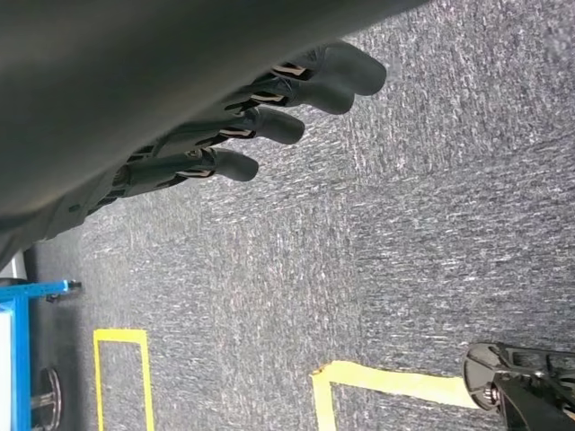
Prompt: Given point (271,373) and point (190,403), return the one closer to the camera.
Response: point (271,373)

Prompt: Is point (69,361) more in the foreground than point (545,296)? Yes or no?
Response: no

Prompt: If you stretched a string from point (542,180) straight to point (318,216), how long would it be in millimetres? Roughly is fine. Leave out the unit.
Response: 365

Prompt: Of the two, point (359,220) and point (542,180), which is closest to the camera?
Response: point (542,180)

